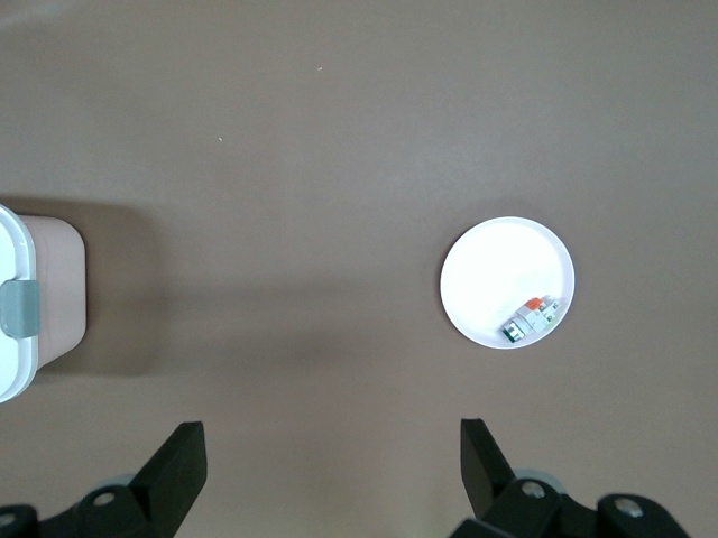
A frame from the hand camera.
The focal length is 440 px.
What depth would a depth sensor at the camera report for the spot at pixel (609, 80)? 578 millimetres
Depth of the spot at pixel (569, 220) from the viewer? 602 millimetres
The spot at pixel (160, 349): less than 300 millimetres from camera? no
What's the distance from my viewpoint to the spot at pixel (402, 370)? 635 millimetres
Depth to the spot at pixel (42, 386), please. 654 millimetres
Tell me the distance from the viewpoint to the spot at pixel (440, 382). 636 millimetres
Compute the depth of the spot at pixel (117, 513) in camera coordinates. 98 millimetres
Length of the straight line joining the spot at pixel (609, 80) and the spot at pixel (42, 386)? 929 millimetres
